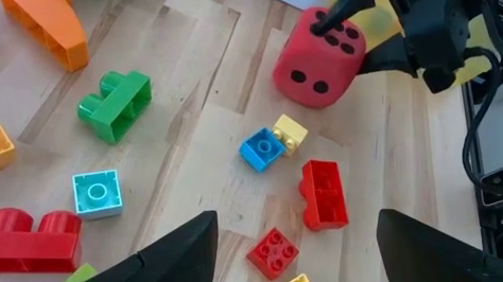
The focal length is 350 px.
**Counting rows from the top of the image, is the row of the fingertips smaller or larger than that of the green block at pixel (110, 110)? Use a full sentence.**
The row number is larger for the fingertips.

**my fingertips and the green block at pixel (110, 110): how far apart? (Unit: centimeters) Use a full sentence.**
From the end effector fingertips to the green block at pixel (110, 110) it is 23.9 cm.

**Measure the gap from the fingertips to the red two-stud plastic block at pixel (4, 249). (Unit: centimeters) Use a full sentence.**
The separation between the fingertips and the red two-stud plastic block at pixel (4, 249) measures 21.6 cm.

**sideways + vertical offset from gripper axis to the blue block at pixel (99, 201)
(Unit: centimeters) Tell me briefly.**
Move the gripper 14.3 cm left and 6.3 cm down.

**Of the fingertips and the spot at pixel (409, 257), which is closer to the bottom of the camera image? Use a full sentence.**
The spot at pixel (409, 257) is nearer the bottom of the camera image than the fingertips.

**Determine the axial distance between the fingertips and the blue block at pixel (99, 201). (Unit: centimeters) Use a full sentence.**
In the pointing direction, the distance still to close between the jaws and the blue block at pixel (99, 201) is 14.1 cm.

